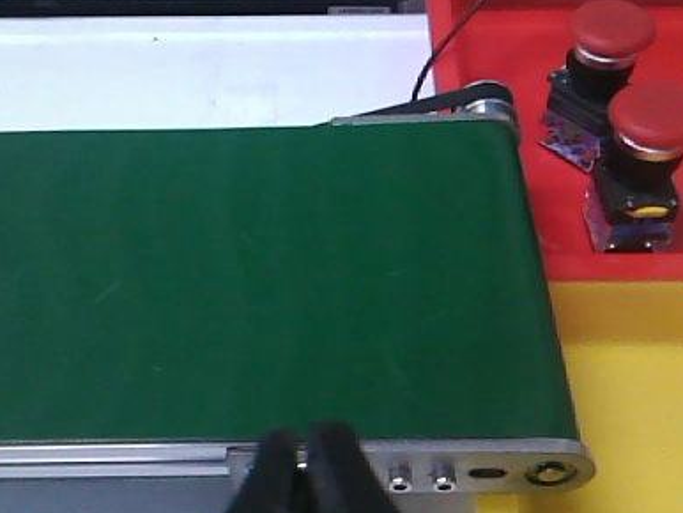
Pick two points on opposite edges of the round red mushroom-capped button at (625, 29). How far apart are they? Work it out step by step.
Physical size ≈ 3.6 cm
Endpoints: (572, 29), (655, 29)
Apparent size = 655 - 572 = 83 px
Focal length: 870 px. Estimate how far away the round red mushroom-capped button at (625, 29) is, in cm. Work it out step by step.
Depth = focal length · physical size / apparent size = 870 · 3.6 / 83 = 37.7 cm
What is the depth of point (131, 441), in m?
0.277
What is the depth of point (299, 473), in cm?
9.8
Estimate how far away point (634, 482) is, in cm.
33.0
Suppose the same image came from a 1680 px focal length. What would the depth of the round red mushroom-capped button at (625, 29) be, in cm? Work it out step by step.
Depth = focal length · physical size / apparent size = 1680 · 3.6 / 83 = 72.9 cm
